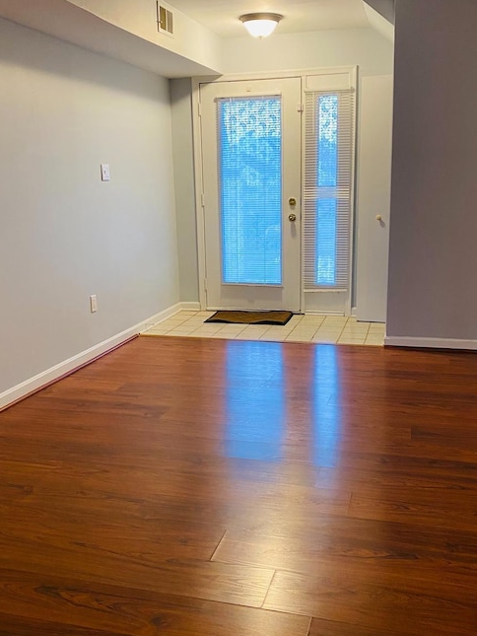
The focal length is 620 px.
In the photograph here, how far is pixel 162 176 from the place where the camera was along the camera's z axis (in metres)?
5.38

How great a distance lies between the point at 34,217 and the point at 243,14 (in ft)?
7.01

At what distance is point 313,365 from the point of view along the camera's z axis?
4.11 metres

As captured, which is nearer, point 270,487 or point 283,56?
point 270,487

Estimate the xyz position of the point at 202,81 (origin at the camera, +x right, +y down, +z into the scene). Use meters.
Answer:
(-0.31, -2.06, 5.36)

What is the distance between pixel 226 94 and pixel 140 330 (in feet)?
7.15

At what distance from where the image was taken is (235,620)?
1.78m

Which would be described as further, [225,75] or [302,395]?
[225,75]

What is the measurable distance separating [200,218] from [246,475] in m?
3.42

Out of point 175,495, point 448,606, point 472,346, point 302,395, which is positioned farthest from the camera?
point 472,346

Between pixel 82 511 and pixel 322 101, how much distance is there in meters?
3.96

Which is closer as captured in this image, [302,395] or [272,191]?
[302,395]

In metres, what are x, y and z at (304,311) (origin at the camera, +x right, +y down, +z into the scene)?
(0.59, -0.06, 5.58)

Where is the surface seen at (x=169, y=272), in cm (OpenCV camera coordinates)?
(-63, -41, 560)

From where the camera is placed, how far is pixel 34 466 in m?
2.75

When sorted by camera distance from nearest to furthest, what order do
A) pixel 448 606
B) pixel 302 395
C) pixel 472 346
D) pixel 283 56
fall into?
pixel 448 606 < pixel 302 395 < pixel 472 346 < pixel 283 56

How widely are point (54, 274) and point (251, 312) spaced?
2228 millimetres

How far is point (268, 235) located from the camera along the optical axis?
5.52m

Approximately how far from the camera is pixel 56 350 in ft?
12.9

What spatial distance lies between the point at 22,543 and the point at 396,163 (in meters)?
3.26

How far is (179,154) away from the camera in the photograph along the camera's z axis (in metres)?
5.56

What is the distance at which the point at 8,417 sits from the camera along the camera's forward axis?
332cm

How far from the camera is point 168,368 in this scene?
4123mm
